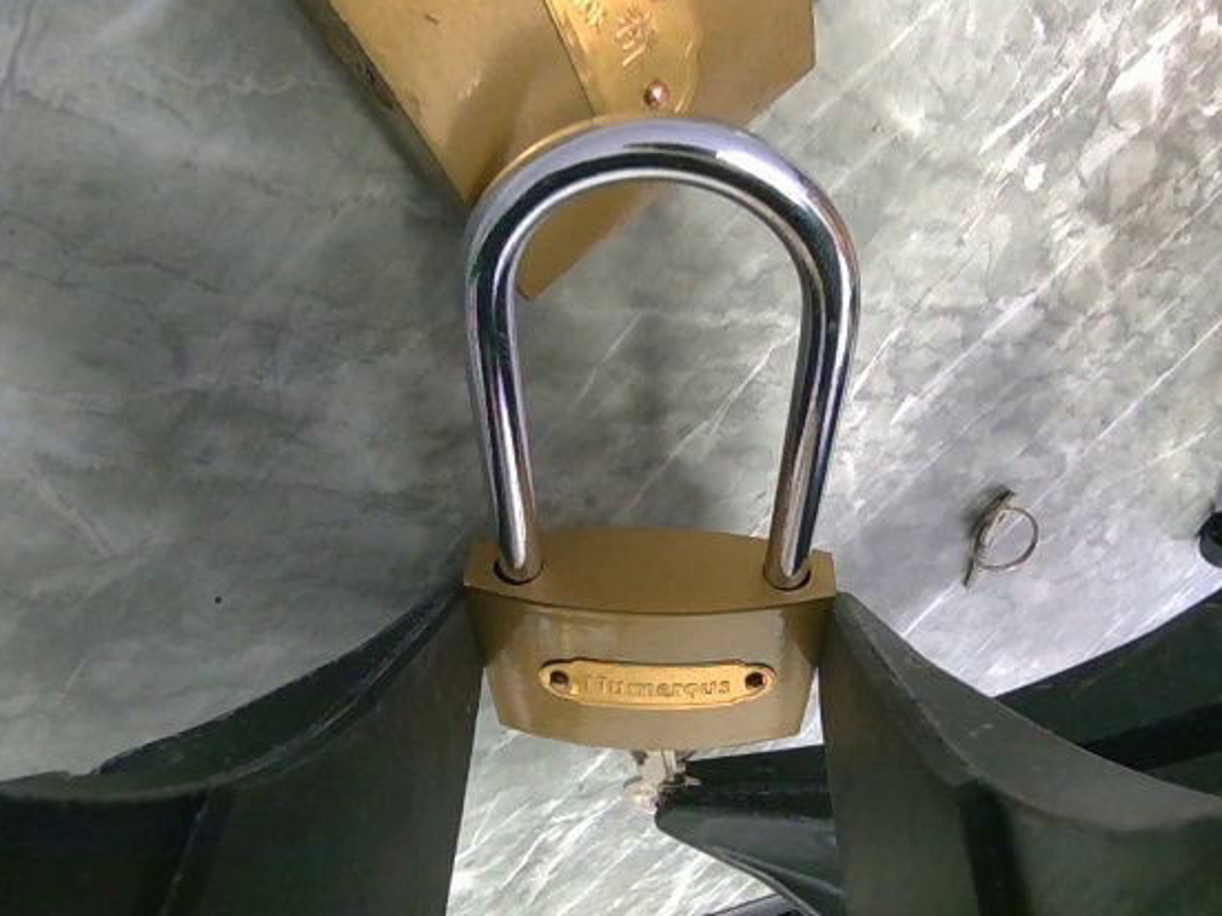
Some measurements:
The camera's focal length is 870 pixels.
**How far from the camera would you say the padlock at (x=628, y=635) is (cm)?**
About 13.5 centimetres.

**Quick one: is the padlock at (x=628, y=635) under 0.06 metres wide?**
Yes.

